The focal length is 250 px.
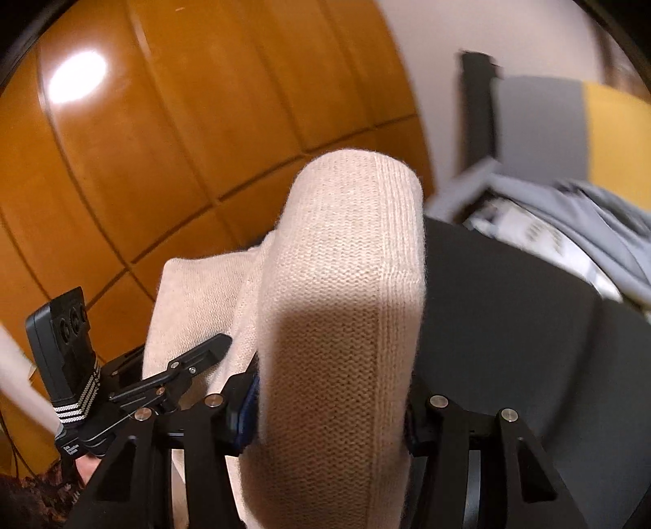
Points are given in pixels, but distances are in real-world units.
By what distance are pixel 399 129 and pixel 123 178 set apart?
3.935ft

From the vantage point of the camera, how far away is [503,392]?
8.42 inches

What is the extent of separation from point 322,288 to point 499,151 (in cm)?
99.2

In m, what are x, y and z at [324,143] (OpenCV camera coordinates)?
(-0.001, -0.560, 0.868)

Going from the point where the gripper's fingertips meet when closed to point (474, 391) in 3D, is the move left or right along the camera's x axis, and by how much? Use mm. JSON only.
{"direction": "right", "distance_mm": 172}

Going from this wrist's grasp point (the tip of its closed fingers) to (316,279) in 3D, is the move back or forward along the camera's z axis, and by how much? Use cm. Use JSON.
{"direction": "back", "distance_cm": 4.1}

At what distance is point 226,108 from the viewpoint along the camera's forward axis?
0.629 m

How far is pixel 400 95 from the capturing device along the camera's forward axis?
942 mm

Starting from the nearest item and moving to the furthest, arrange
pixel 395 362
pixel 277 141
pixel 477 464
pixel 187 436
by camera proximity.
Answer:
pixel 187 436, pixel 395 362, pixel 477 464, pixel 277 141

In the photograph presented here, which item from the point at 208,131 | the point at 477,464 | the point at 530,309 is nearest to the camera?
the point at 477,464

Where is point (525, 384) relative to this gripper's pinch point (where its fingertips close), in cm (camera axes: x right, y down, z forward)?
(23.4, 7.8, 7.5)

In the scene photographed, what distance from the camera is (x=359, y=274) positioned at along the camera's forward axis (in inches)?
3.41

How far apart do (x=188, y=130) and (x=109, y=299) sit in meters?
0.646

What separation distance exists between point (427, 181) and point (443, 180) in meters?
0.111

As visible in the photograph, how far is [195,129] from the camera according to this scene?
2.000ft

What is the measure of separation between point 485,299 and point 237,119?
862 mm

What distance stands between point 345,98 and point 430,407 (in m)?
1.111

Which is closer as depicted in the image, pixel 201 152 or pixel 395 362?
pixel 395 362

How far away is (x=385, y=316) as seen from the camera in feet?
0.274

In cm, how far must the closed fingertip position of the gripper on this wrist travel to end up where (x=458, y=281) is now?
31.8

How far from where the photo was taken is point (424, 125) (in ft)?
3.599

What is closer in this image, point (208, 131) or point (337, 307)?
point (337, 307)

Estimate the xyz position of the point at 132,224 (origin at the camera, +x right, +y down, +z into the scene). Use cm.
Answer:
(-62.4, -20.1, 62.0)

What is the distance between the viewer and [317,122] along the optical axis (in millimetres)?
814

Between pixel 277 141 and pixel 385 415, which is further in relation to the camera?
pixel 277 141

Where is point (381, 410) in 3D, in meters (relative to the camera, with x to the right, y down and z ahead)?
(0.019, 0.041, 0.074)

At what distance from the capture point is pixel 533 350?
0.746 ft
